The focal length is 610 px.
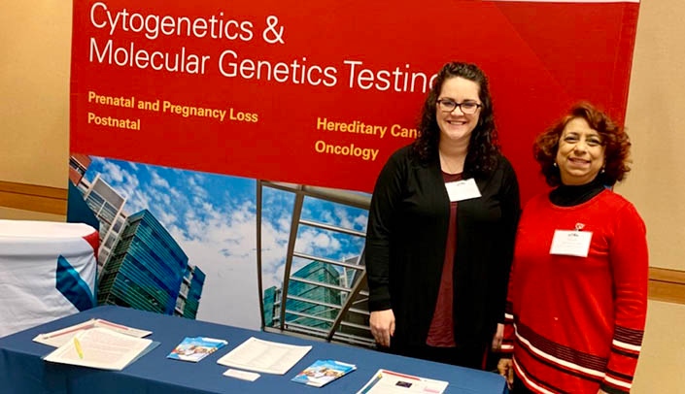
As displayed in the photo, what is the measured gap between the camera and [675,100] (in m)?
2.43

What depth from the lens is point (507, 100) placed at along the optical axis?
2232mm

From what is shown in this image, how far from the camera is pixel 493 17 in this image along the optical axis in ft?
7.23

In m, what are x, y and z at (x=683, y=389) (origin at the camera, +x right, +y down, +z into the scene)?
(1.44, 0.82, 2.60)

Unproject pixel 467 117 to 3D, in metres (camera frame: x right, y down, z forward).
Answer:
(0.40, -0.25, 1.98)

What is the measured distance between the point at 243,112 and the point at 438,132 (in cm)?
91

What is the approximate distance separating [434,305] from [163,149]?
142 cm

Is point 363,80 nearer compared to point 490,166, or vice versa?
point 490,166

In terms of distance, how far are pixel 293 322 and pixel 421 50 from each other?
1249 millimetres

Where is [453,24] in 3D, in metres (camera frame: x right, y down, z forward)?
(0.41, -0.63, 2.25)

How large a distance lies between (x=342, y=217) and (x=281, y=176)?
0.31 meters

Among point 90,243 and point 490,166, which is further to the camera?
point 90,243

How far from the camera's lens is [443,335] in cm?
208

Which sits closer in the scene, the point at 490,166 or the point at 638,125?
the point at 490,166

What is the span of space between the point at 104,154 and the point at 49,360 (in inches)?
49.4

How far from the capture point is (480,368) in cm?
216

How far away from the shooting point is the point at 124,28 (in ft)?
8.98

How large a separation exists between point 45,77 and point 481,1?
8.37 ft

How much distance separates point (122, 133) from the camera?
280 cm

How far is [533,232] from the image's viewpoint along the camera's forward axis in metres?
1.82

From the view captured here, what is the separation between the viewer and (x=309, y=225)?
2543 mm
